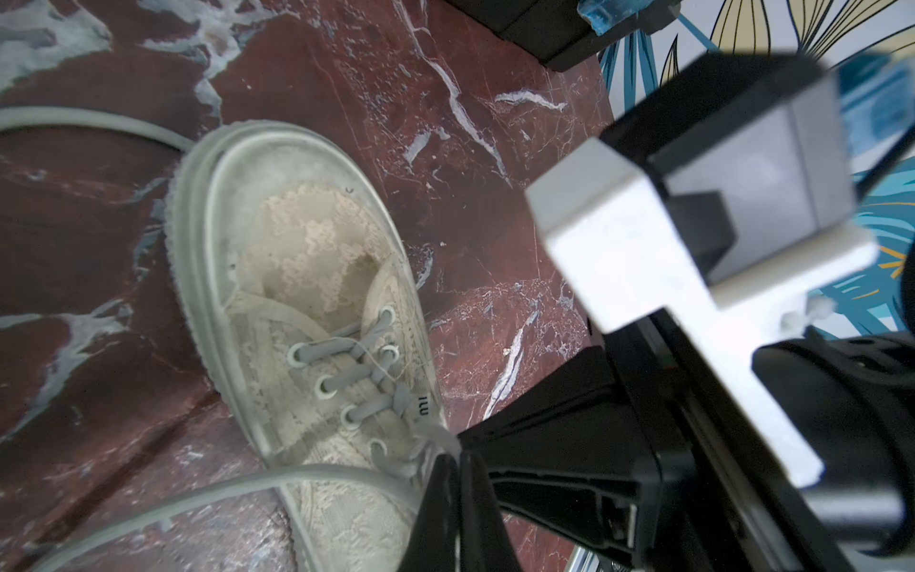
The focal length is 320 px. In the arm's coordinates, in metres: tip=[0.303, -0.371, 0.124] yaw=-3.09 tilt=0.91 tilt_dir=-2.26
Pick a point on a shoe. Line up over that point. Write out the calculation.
Shoe: at (287, 257)
Where the gripper would land: (383, 433)
Offset right in the picture ≈ -0.035 m
Offset up in the picture ≈ 0.067 m
Picture right, in the arm's axes = (cos(yaw), sin(yaw)) = (cos(-3.09), sin(-3.09)) = (-0.999, -0.052)
Picture up, in the arm's axes = (-sin(yaw), cos(yaw)) = (0.052, -0.999)
Move = offset right × picture right + offset up × picture up = -0.035 × (-0.999, -0.052) + 0.067 × (0.052, -0.999) = (0.038, -0.065) m
Target = tip + move = (0.303, -0.371) + (0.038, -0.065) = (0.341, -0.436) m
Length of the move = √(0.038² + (-0.065)²) = 0.075 m
Lined up to begin with (within 0.02 m)? 0.075 ≥ 0.02, so no
